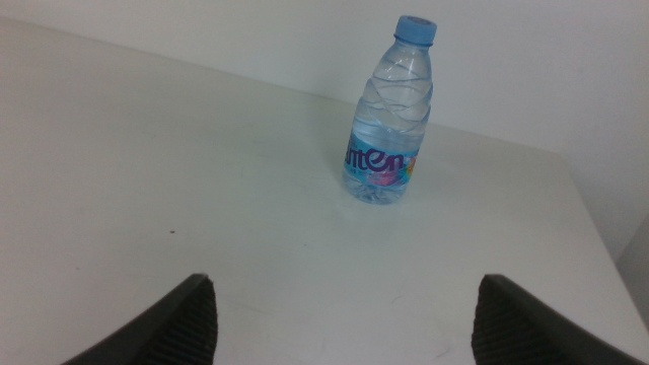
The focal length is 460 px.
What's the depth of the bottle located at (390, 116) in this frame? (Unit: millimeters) ~382 mm.
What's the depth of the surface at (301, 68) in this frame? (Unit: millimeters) ~626 mm.
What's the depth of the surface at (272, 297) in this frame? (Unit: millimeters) ~315 mm.
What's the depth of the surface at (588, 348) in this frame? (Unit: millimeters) ~81 mm.
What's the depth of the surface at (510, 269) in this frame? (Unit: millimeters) ~387 mm.
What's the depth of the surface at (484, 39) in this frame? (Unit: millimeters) ~556 mm.
